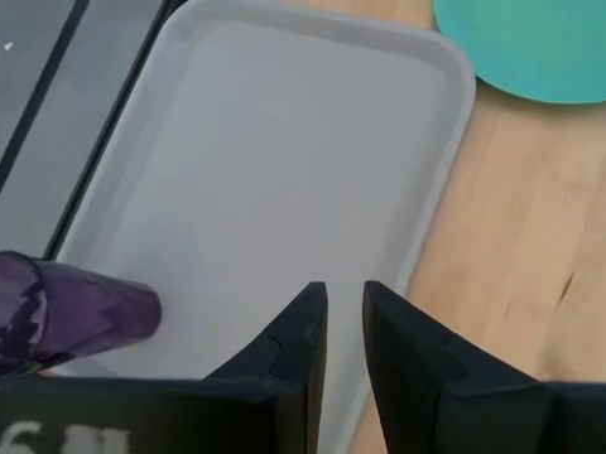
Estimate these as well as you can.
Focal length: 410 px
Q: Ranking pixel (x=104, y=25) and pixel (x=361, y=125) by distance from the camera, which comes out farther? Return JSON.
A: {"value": "pixel (x=104, y=25)"}
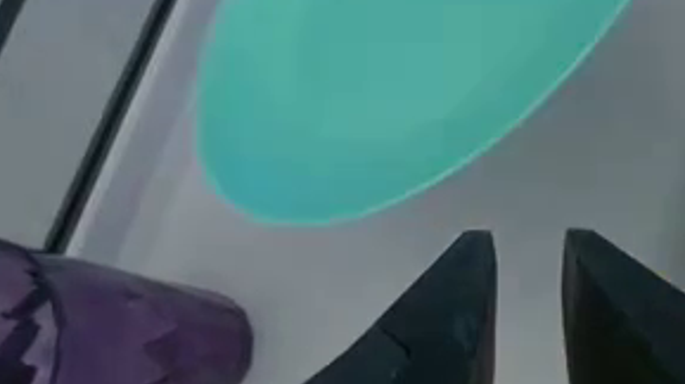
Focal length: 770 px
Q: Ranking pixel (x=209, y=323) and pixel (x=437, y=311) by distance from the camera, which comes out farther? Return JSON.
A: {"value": "pixel (x=209, y=323)"}
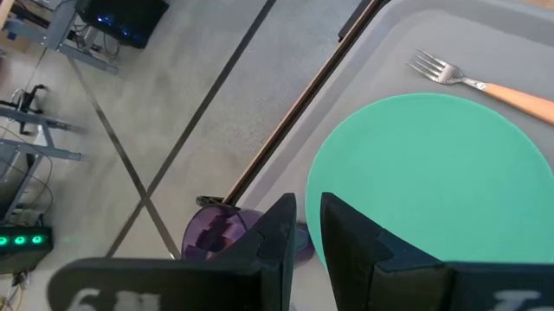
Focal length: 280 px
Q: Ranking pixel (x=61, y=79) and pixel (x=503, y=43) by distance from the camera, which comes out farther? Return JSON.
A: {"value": "pixel (x=61, y=79)"}
